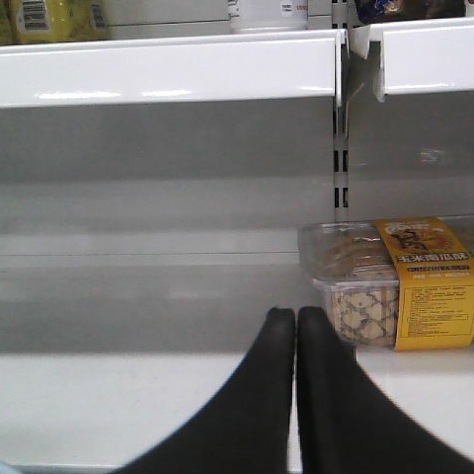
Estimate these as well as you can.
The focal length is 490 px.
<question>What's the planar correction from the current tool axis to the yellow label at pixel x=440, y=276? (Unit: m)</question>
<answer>0.131 to the right / 0.132 down</answer>
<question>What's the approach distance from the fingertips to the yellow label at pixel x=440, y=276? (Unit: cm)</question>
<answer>28.5</answer>
